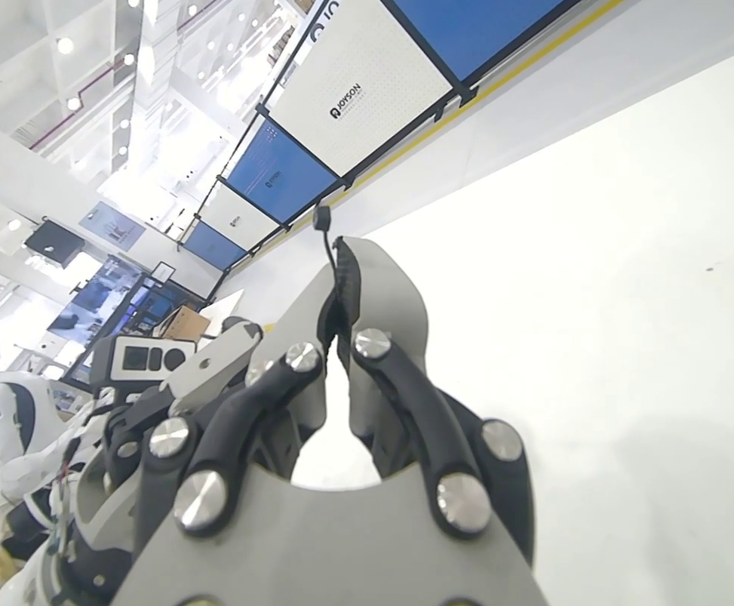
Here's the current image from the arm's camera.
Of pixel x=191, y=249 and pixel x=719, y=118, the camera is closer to pixel x=719, y=118.
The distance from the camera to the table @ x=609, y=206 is 0.30 m.
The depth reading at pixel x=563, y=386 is 0.27 m.
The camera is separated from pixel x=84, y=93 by 3.94 m.
